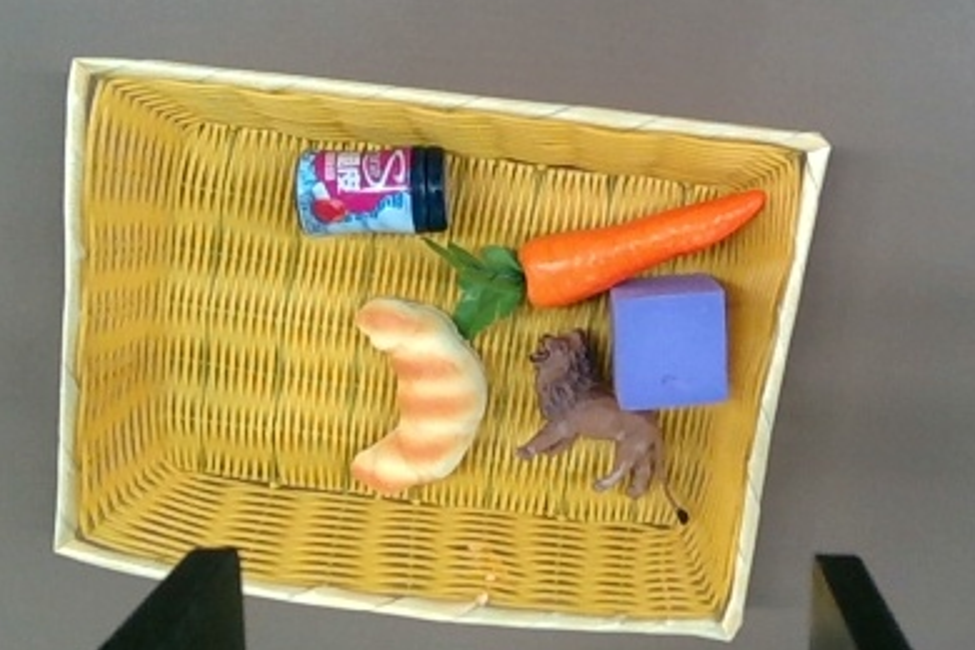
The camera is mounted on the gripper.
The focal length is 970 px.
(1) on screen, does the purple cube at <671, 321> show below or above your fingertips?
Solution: above
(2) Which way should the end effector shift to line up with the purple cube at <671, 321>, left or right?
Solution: right
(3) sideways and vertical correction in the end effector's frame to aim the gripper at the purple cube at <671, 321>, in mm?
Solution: right 52 millimetres / down 34 millimetres
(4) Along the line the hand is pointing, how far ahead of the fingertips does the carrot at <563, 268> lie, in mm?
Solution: 374 millimetres
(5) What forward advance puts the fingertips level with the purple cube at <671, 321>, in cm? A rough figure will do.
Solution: 35 centimetres
